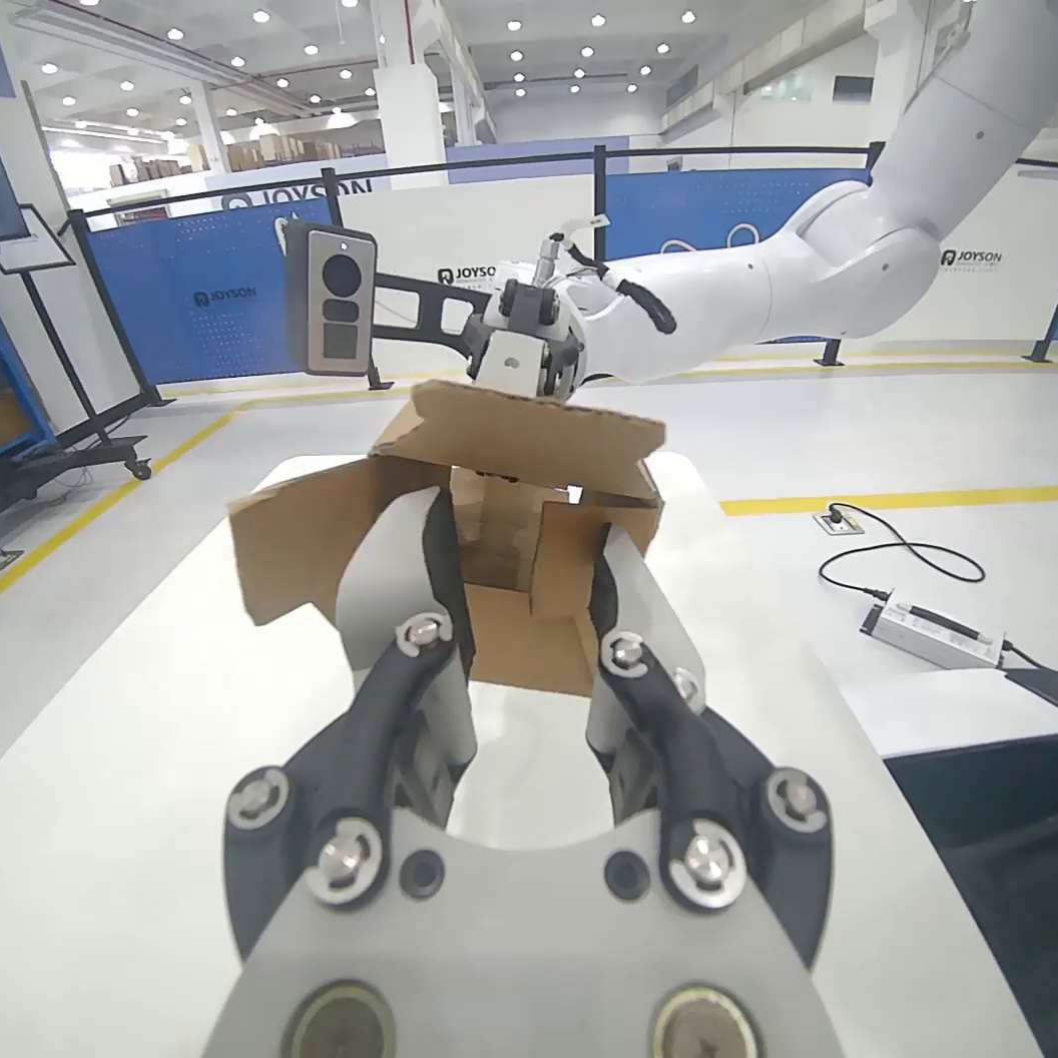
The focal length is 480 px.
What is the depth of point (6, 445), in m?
2.150
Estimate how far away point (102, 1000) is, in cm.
19.5
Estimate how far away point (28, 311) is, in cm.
224.0
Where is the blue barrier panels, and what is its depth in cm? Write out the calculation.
Location: (170, 302)
Edge pixels: (206, 214), (231, 376)
Apparent size = sqrt((231 - 206)^2 + (376 - 214)^2) = 164 px
Physical size ≈ 92.2 cm
Depth = focal length * physical size / apparent size = 480 * 92.2 / 164 = 269.9 cm
